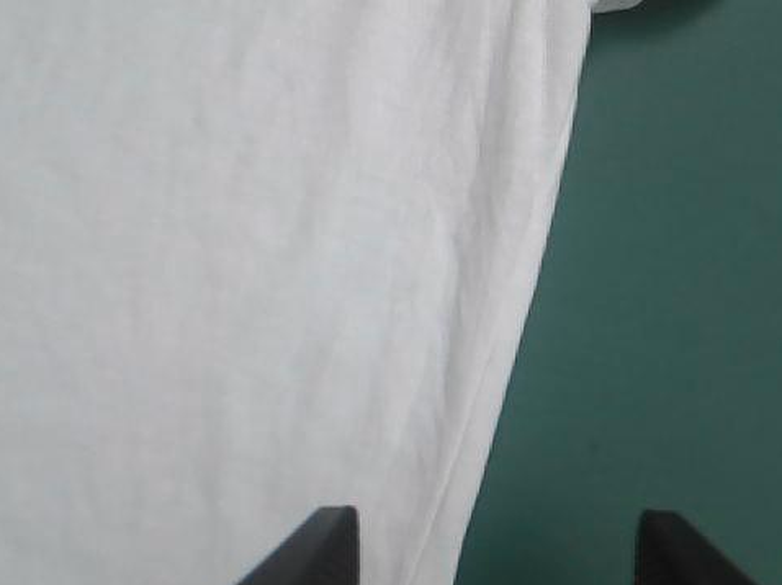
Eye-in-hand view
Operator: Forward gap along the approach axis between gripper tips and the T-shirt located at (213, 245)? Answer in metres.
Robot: 0.177
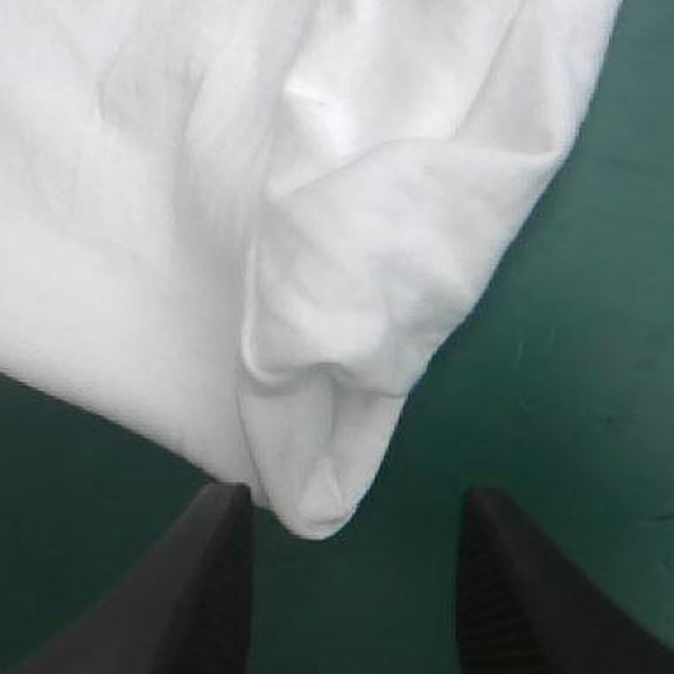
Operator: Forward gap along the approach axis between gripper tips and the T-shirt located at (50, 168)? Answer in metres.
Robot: 0.095
